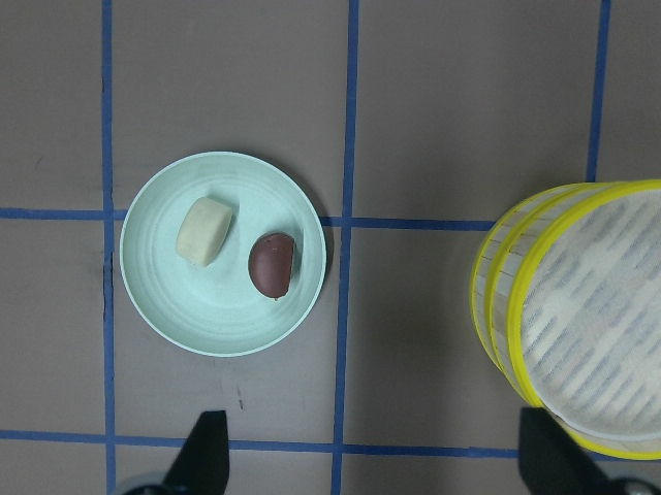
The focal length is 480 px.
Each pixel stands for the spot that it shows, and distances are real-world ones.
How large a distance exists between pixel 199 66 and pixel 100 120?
0.114 metres

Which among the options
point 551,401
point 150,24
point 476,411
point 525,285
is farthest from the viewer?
point 476,411

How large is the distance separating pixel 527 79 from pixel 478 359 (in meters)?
0.286

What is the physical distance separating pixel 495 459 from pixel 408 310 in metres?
0.185

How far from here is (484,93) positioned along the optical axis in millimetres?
472

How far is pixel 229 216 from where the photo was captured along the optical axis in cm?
46.4

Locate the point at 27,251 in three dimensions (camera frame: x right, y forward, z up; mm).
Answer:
(-318, 492, -5)

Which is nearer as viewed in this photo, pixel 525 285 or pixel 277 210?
pixel 525 285

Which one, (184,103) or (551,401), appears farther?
(184,103)

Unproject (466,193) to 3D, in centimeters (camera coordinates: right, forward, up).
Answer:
(13.2, 48.2, 5.4)

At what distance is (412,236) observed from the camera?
48.6 centimetres

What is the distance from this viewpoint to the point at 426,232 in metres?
0.486

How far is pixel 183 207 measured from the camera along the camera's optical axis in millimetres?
484

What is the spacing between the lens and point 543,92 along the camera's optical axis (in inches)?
18.56

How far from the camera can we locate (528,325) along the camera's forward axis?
1.325 feet

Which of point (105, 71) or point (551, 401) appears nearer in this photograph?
point (551, 401)

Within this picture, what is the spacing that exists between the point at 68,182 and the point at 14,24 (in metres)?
0.163

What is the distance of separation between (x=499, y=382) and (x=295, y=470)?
0.771ft

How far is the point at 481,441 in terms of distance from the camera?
504mm

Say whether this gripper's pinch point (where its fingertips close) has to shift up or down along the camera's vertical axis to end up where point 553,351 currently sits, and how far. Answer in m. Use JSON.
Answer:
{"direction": "down", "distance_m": 0.031}

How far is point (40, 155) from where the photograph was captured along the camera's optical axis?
48.3cm

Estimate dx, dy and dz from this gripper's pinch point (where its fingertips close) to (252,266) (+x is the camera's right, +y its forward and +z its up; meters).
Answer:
(-0.090, 0.291, 0.040)

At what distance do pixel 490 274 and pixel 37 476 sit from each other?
521 mm

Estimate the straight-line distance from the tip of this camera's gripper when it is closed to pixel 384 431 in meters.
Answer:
0.373

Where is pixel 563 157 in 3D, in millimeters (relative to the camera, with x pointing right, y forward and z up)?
(228, 477, 89)

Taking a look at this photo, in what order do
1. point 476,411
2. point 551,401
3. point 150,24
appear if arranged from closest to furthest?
point 551,401
point 150,24
point 476,411

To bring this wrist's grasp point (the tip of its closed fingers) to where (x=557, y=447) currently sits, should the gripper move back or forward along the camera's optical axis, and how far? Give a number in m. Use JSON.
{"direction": "back", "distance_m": 0.038}
